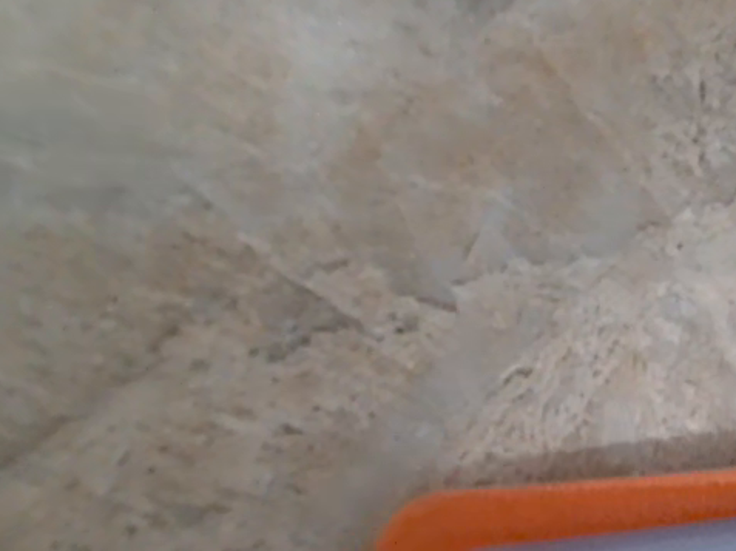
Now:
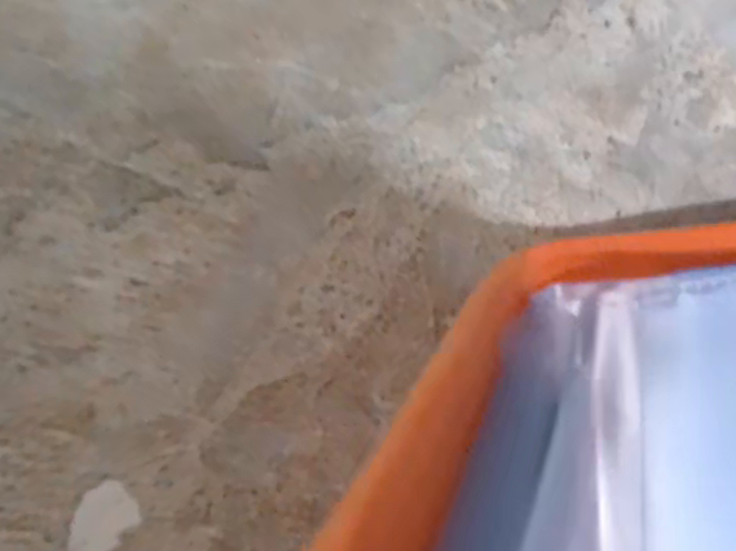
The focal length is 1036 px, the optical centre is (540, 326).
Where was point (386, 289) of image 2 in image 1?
[545, 464]
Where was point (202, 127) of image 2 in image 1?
[396, 252]
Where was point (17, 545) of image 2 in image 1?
out of view
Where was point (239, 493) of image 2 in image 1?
out of view
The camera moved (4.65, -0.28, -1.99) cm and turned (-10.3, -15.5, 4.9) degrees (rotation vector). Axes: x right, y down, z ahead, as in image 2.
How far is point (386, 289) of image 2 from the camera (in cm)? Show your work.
Same point in image 1: (545, 464)
Lens distortion: small, but non-square pixels can throw off triangulation
Depth by eye ≈ 12.0 cm
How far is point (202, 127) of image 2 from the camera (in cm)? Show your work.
Same point in image 1: (396, 252)
Lens distortion: small, but non-square pixels can throw off triangulation
Depth by eye ≈ 11.0 cm
